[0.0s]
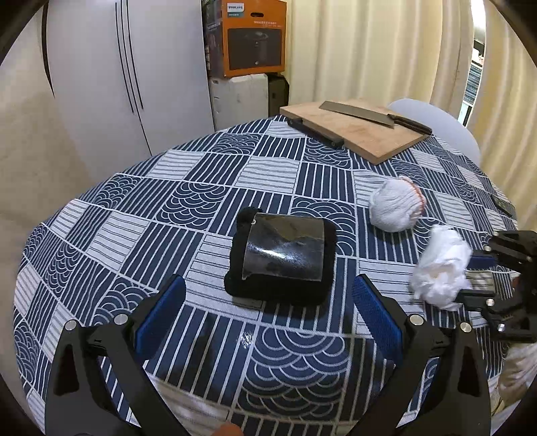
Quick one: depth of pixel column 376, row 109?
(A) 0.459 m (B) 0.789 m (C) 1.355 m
A

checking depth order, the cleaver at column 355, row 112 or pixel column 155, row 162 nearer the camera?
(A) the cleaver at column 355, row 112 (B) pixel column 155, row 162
B

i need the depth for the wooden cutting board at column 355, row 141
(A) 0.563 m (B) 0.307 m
B

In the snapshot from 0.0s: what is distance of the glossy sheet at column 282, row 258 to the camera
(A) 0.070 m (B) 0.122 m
B

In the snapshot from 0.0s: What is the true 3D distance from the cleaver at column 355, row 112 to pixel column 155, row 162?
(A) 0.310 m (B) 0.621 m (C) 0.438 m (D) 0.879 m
C

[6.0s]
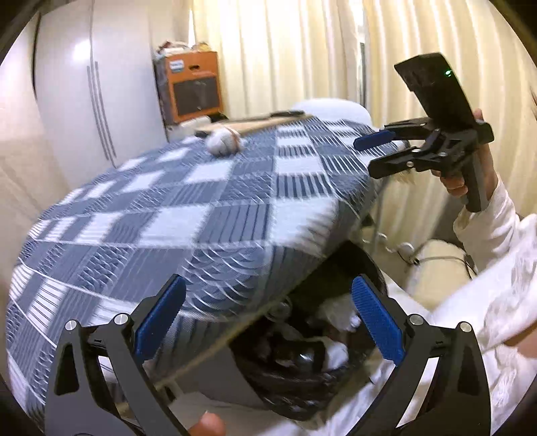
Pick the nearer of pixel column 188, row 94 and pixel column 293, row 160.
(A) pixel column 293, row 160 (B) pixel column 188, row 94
A

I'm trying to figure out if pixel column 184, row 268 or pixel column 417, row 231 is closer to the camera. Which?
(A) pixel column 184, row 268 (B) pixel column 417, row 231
A

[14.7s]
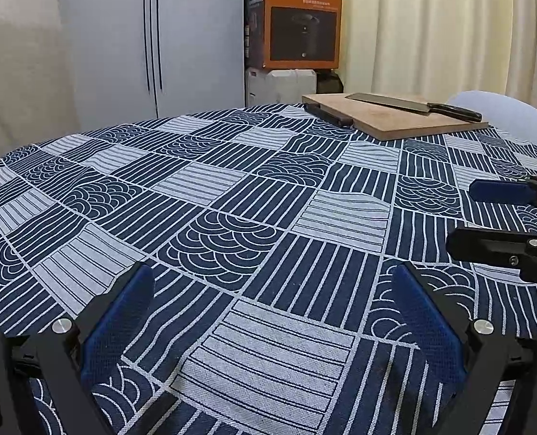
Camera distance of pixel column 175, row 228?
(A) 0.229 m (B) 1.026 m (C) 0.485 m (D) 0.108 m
A

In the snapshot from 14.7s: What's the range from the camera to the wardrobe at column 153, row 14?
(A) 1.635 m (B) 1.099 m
B

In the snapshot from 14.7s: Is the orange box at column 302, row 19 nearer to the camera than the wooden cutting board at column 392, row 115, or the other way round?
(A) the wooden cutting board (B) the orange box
A

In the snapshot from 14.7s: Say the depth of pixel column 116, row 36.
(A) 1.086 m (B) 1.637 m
A

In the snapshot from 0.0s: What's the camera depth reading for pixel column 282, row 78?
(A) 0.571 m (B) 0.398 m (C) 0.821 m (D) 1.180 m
D

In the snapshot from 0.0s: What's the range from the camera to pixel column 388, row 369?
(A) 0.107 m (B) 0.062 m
A

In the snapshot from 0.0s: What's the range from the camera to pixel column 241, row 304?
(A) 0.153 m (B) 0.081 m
A

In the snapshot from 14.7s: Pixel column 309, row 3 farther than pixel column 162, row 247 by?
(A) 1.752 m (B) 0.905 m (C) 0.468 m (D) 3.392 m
B

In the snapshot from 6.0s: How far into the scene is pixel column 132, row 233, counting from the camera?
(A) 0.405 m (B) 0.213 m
B

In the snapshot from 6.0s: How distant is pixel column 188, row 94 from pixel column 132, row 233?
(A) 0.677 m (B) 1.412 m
B

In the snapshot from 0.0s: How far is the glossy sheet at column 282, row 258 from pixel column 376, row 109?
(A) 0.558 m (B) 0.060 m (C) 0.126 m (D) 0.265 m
A

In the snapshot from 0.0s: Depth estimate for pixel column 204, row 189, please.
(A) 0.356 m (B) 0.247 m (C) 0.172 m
B

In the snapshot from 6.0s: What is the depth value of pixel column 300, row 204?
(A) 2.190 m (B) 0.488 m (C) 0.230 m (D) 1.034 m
C

